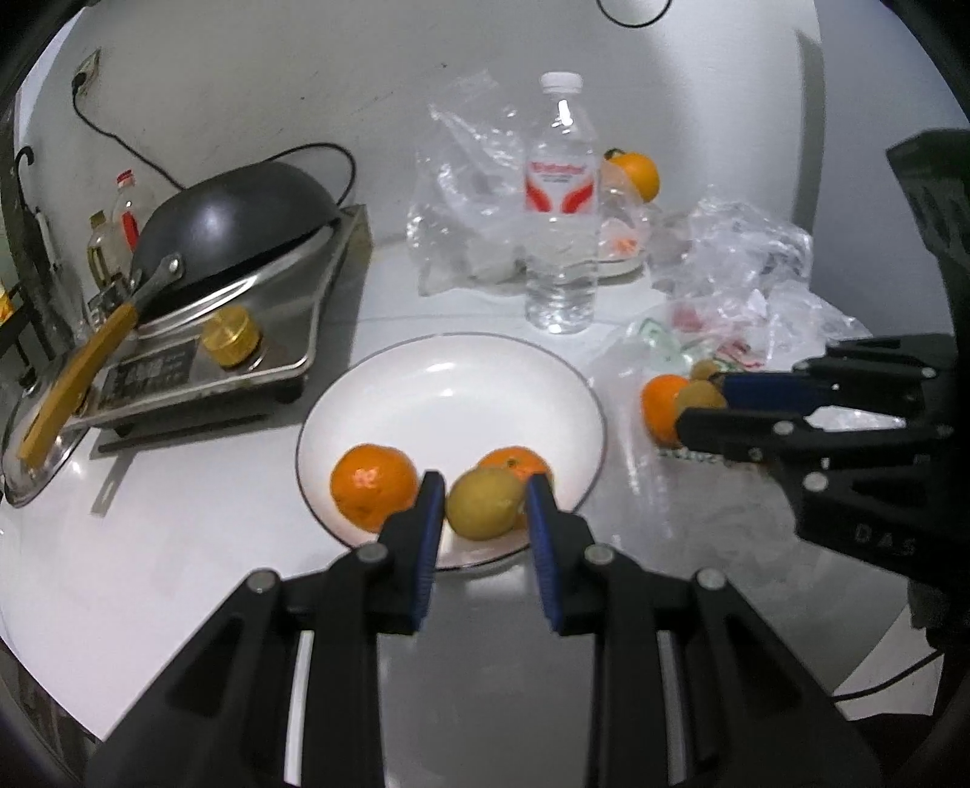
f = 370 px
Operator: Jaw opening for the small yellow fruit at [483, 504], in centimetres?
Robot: Around 2.2 centimetres across.
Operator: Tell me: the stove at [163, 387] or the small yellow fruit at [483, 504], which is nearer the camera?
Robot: The small yellow fruit, it seems.
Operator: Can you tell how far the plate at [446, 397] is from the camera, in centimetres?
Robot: Estimated at 26.1 centimetres.
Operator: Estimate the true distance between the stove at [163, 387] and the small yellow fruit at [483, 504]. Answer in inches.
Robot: Around 10.0 inches, point to point.
